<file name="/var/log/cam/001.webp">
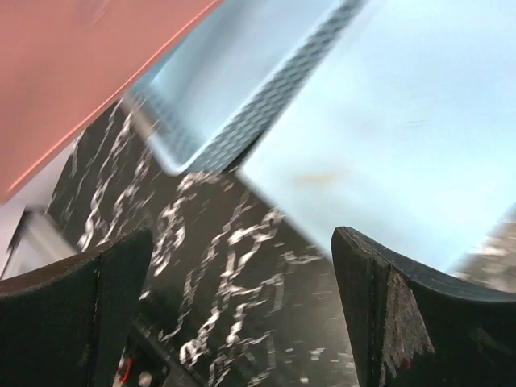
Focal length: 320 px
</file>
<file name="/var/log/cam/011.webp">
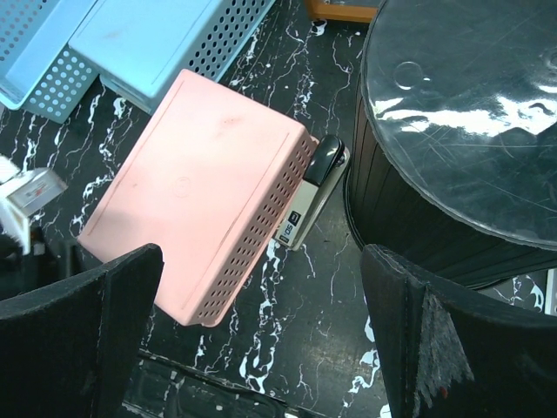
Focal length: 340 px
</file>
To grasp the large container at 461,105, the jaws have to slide right.
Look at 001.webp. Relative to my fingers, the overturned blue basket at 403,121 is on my right.
